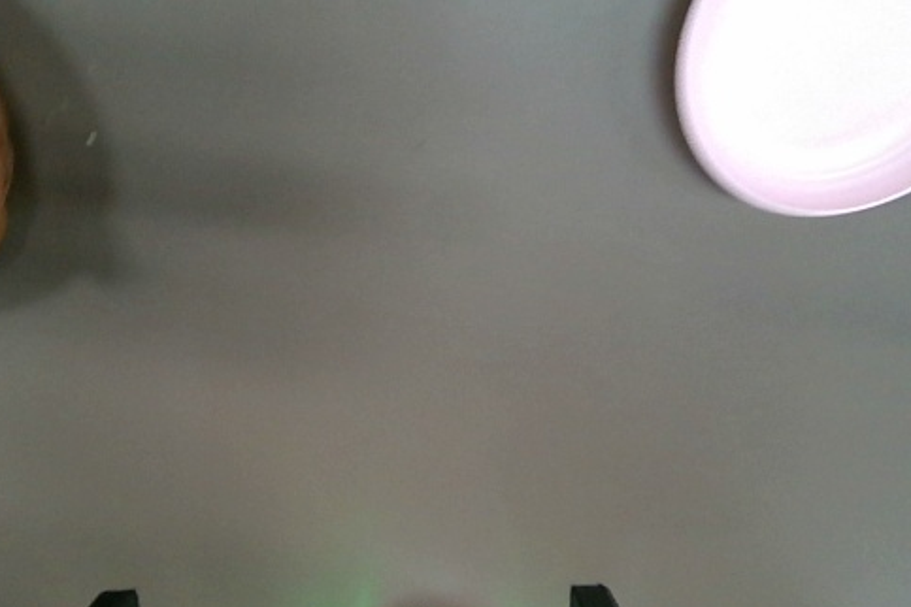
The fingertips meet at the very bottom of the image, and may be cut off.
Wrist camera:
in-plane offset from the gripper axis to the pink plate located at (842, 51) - Right by 27 cm; up by 19 cm.
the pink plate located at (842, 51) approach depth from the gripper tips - 28 cm.
